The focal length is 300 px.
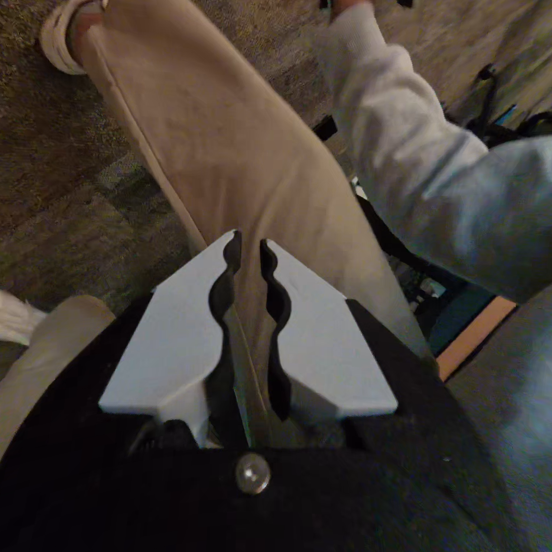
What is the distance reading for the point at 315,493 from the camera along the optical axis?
0.161ft

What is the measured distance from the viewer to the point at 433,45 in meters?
1.225

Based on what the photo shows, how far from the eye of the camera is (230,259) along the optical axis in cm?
12.0

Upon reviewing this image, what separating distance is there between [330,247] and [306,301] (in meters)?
0.092

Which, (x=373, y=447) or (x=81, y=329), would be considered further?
(x=81, y=329)

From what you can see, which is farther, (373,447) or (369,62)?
(369,62)

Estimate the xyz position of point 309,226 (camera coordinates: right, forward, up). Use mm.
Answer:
(19, 180, 30)

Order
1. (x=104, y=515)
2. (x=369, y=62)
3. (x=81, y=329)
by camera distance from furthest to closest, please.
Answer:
1. (x=81, y=329)
2. (x=369, y=62)
3. (x=104, y=515)

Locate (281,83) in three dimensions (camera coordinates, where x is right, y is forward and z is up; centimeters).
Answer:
(1.0, 87.1, 57.0)

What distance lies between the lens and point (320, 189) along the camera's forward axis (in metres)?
0.183

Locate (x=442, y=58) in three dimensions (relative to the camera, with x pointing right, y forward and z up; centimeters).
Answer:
(70.8, 132.6, 94.4)

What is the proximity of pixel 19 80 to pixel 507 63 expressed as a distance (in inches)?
93.51

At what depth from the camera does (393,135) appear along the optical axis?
0.367m

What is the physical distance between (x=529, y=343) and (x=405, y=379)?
220 millimetres

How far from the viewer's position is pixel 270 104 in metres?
0.202

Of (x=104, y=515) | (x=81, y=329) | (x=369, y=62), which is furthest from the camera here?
(x=81, y=329)

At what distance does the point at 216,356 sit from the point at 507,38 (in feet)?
7.575

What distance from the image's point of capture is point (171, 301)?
0.091 m

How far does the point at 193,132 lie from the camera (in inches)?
7.47

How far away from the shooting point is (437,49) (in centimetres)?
126.3

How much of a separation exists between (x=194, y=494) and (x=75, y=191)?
0.816m

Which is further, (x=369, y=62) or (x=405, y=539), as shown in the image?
(x=369, y=62)

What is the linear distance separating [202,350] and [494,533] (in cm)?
6.3
